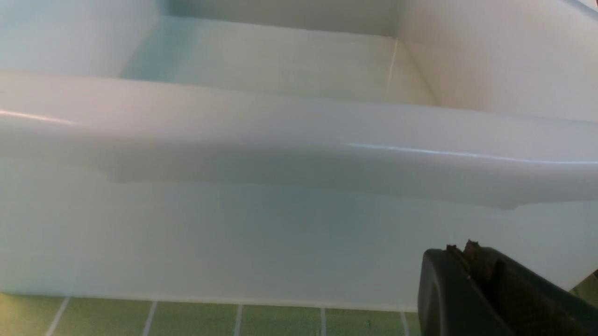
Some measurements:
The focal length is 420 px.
[request] Can you measure point (31, 234) to point (196, 234) in millimetres? Roughly is fine.
[reply] 70
[request] distance camera point (31, 234)
Answer in millimetres. Roughly is fine.
[reply] 178
[request] Please verify whether the lens is less than 64 millimetres from point (117, 97).
[reply] No
[request] Point (305, 314) or point (196, 234): which one is nearer the camera?
[reply] point (196, 234)
[request] How far is point (208, 137) from me, looking through this camera in millimetres? Roughly is fine.
[reply] 132
[request] How far away from the viewer does point (124, 131) sit in millimetres? Roughly is fine.
[reply] 130
[request] How far is point (117, 97) to point (86, 263) in millimetres? Roughly is fine.
[reply] 101
